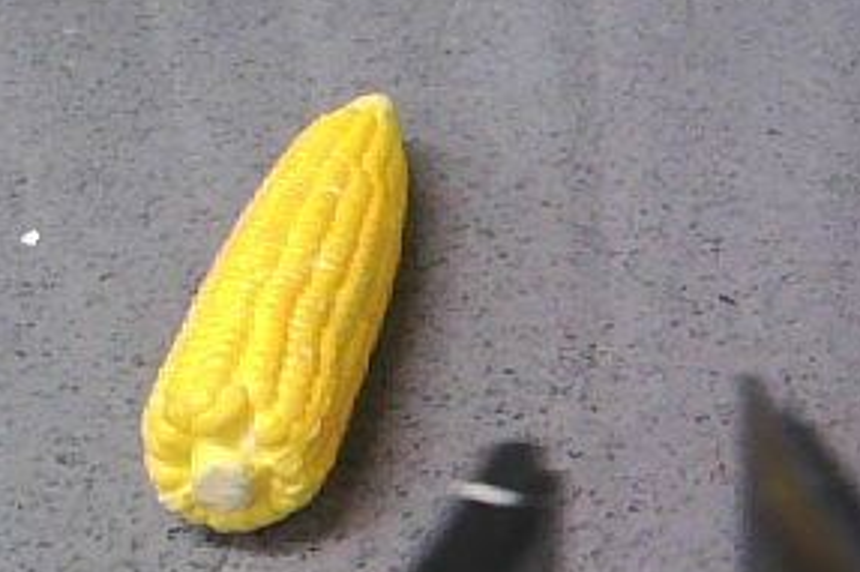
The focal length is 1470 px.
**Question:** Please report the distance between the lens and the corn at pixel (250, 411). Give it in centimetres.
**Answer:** approximately 36 cm

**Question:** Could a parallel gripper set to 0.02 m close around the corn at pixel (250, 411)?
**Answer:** no

